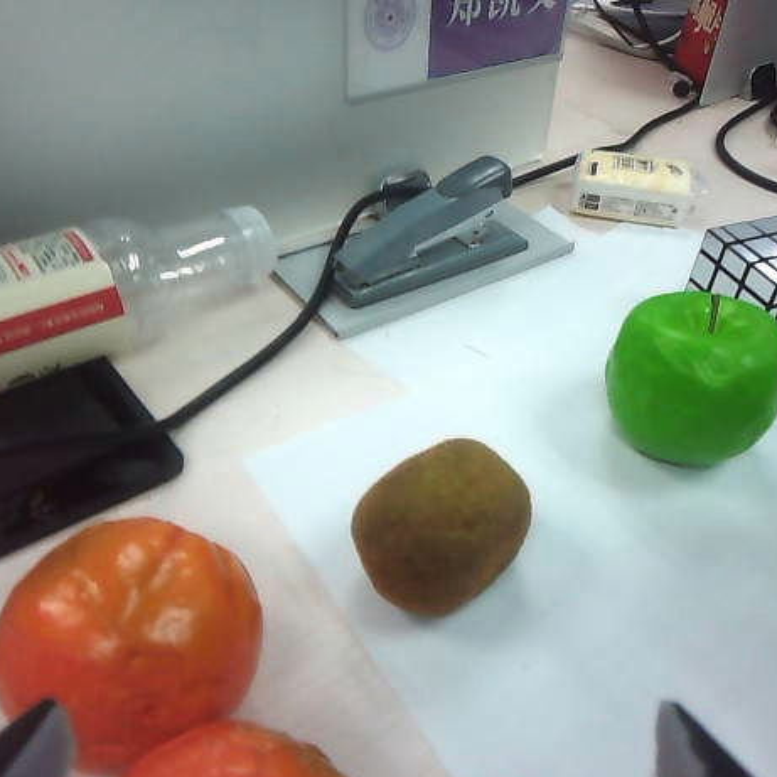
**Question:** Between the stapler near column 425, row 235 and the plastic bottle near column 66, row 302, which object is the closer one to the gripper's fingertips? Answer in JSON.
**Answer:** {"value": "plastic bottle"}

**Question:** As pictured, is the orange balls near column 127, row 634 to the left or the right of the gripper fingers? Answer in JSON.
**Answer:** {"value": "left"}

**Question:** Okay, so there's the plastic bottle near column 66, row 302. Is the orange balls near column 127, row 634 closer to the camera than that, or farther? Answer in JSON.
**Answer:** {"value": "closer"}

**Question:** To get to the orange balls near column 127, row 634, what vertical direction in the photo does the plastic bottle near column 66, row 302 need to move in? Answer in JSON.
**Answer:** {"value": "down"}

